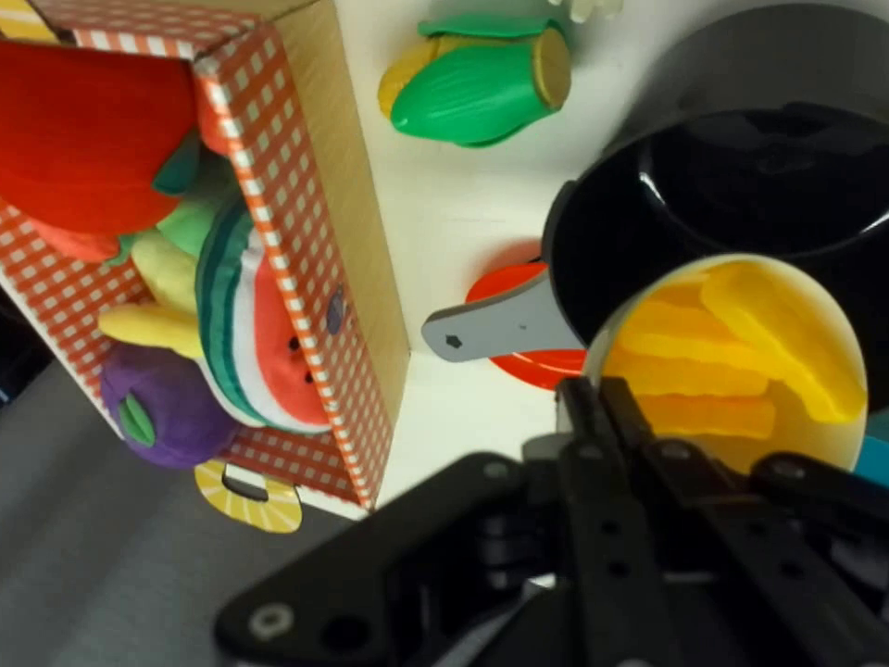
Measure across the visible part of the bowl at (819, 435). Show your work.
Real size ≈ 6.9 cm
Opposite edges: (622, 307), (867, 413)
Size in the image = √((867 − 622)² + (413 − 307)²) = 267 px
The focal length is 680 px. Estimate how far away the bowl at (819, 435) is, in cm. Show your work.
Distance from the camera = focal length × real size ÷ size in the image = 680 × 6.9 ÷ 267 = 17.6 cm
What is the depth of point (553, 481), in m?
0.12
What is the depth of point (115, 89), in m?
0.24
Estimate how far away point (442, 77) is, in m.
0.24
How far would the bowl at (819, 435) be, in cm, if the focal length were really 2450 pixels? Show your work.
Distance from the camera = focal length × real size ÷ size in the image = 2450 × 6.9 ÷ 267 = 63.3 cm
